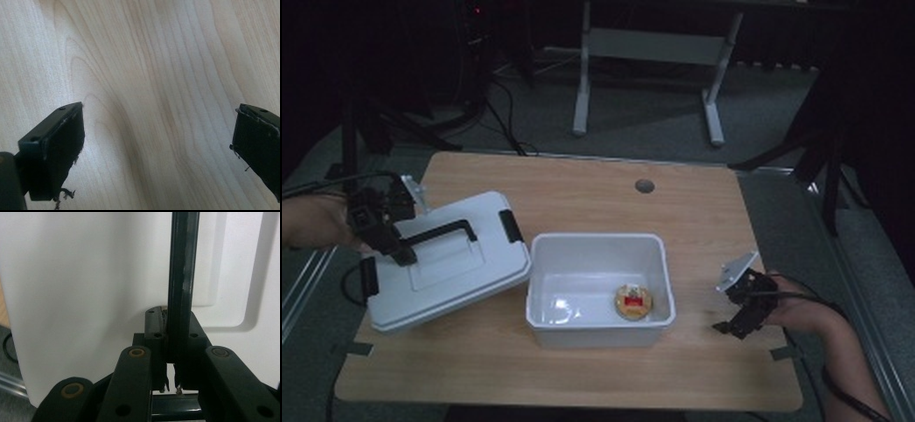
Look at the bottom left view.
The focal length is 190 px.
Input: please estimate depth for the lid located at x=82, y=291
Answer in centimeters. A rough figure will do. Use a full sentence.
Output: From the viewpoint of this photo, the lid located at x=82, y=291 is 17 cm away.
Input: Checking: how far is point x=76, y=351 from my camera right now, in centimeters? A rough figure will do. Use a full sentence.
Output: Along the camera's viewing axis, point x=76, y=351 is 18 cm out.
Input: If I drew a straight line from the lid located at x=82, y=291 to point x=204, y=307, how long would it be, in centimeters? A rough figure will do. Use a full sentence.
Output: The straight-line distance between the lid located at x=82, y=291 and point x=204, y=307 is 11 cm.
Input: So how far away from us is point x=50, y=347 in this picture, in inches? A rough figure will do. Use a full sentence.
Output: The estimated depth of point x=50, y=347 from the camera is 7 in.
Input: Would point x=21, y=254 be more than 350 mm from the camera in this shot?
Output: no
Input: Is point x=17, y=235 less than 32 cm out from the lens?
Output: yes
